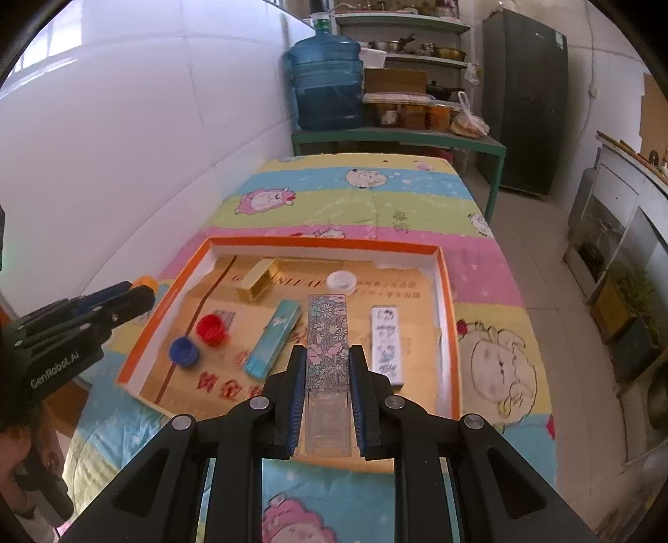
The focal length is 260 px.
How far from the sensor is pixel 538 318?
0.80 m

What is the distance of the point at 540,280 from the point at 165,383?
4.522 ft

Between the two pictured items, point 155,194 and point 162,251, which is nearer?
point 155,194

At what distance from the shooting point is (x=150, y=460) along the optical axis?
46mm

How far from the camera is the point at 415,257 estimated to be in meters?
0.28

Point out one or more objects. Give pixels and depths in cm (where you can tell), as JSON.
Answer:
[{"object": "teal box", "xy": [274, 338], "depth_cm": 22.5}, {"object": "clear cap", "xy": [341, 280]}, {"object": "long flowered box", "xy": [328, 334], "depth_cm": 12.2}, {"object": "gold box", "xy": [258, 279], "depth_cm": 27.4}, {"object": "white patterned box", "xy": [386, 345], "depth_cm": 21.1}]

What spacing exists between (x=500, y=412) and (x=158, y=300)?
408 mm

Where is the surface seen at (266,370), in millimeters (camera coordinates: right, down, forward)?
(-54, 72, 209)

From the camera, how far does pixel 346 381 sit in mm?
110

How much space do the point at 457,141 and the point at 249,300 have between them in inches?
34.98

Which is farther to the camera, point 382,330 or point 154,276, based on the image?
point 154,276

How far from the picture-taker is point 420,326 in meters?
0.23

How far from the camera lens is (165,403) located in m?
0.19

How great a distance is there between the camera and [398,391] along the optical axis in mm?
194

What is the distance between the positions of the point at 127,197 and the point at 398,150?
1288 millimetres

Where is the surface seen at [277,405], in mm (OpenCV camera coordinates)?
(-17, 40, 78)

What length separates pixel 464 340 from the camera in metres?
0.22

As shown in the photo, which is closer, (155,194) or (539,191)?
(155,194)
